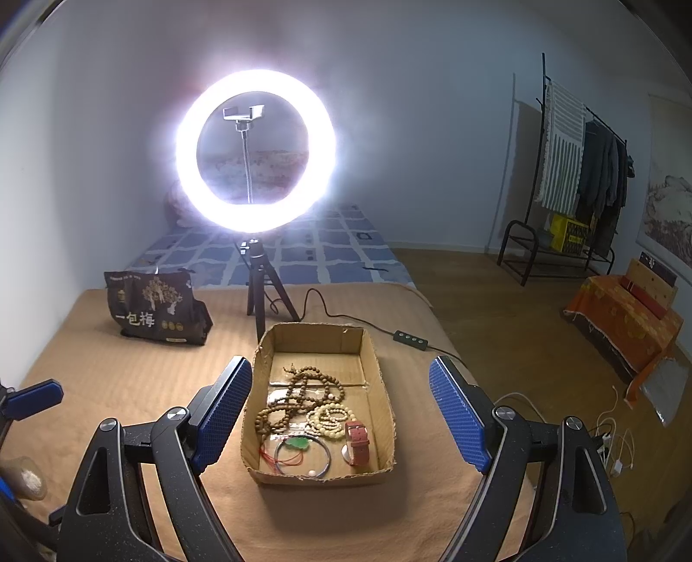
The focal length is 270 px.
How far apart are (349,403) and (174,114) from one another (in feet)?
4.71

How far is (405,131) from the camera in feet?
4.78

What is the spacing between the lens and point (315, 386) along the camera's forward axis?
0.40 metres

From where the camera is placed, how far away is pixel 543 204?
1342 millimetres

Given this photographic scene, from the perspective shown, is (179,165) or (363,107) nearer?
(179,165)

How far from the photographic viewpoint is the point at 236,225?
40.4cm

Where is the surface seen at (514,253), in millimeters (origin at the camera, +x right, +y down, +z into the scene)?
(1510, -298, 1946)

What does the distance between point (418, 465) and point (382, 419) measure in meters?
0.09

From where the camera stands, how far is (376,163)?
5.107 ft

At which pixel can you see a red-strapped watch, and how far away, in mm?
(358, 441), 260 mm

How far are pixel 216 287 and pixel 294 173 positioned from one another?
436 mm

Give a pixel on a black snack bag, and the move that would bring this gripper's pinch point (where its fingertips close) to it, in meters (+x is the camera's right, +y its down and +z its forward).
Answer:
(158, 309), offset (-0.352, 0.007, 0.297)

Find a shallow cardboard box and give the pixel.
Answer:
[385,385]

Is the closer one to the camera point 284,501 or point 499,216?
point 284,501

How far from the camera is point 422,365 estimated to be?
17.88 inches

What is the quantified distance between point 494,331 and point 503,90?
1.74m

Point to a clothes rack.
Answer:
[580, 173]

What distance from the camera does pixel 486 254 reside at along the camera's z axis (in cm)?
191.4

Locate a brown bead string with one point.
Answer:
(299,398)

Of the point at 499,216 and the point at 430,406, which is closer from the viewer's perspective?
the point at 430,406

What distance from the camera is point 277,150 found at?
34.4 centimetres

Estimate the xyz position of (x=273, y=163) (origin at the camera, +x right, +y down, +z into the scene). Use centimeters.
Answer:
(-9.9, -18.3, 35.5)

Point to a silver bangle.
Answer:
(328, 454)
